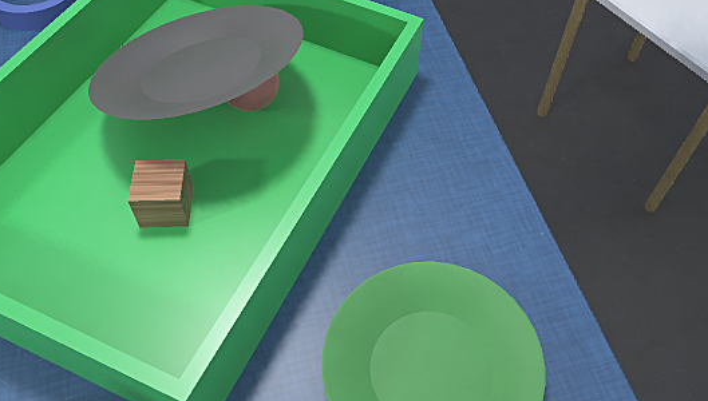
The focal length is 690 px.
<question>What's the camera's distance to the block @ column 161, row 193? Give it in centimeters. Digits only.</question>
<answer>56.9</answer>
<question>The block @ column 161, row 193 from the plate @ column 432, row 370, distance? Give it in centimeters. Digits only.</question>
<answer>25.8</answer>
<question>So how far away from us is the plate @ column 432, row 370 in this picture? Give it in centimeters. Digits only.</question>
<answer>52.9</answer>
